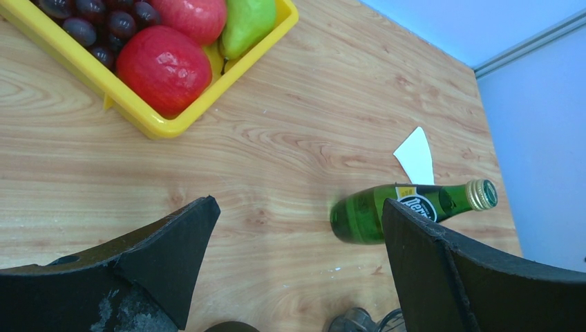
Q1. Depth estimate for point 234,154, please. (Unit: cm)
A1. I'd estimate 33.9 centimeters.

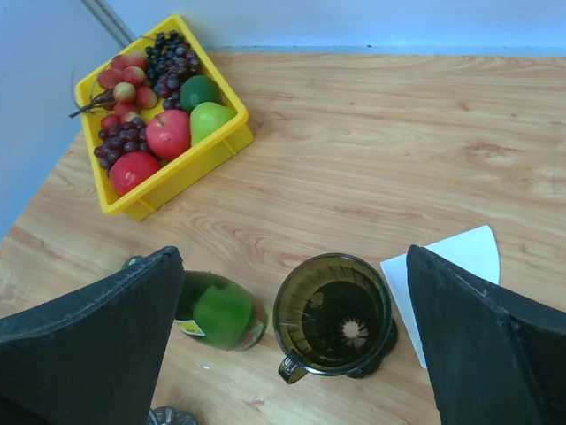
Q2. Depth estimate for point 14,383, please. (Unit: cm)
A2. I'd estimate 6.4 centimeters.

